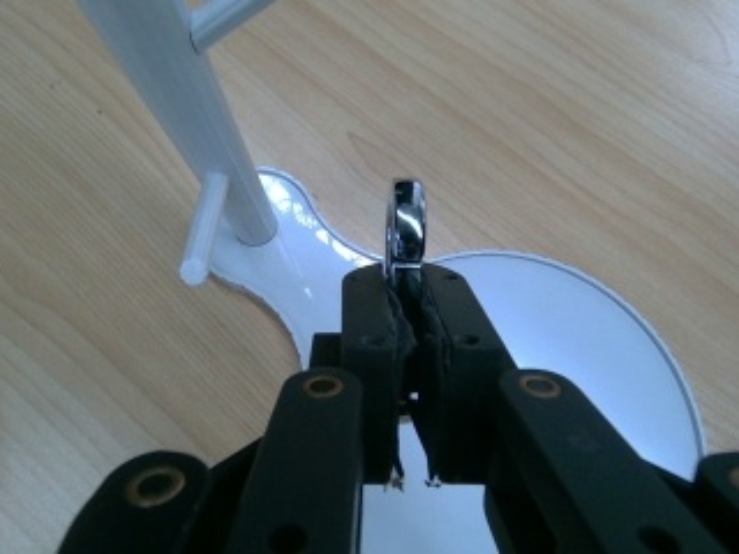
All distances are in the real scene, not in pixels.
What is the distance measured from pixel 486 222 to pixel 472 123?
0.055 metres

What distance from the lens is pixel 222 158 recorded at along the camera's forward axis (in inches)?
6.04

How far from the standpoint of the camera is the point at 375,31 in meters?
0.274

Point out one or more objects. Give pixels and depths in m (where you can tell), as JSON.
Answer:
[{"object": "short white peg", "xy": [204, 231], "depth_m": 0.135}, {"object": "post", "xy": [197, 105], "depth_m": 0.128}, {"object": "shiny metal ring", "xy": [405, 229]}]

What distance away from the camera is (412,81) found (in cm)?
26.7

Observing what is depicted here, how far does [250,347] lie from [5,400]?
114 millimetres

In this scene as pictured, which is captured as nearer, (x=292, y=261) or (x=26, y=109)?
(x=292, y=261)

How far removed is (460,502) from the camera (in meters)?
0.205

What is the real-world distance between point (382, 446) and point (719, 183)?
25.9 centimetres

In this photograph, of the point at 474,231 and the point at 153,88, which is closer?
the point at 153,88

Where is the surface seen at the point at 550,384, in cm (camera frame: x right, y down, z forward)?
(2.7, 1.6, 7.5)

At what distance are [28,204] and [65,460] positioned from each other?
12.7 cm

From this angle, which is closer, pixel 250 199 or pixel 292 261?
pixel 250 199

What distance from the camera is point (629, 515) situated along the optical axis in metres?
0.050

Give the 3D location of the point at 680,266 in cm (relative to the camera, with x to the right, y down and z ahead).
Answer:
(15.0, -0.5, 24.5)

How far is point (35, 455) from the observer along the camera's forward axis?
0.218 metres

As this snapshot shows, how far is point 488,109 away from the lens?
0.264m

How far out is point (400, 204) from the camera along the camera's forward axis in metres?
0.099
